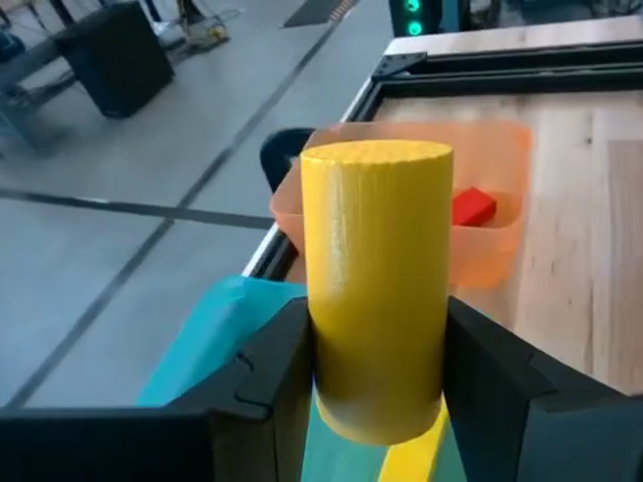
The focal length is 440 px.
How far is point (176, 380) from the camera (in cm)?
26.2
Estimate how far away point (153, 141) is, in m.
2.590
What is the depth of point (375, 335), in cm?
8.6
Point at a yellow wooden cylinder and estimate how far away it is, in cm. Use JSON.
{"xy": [378, 273], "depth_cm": 8.2}
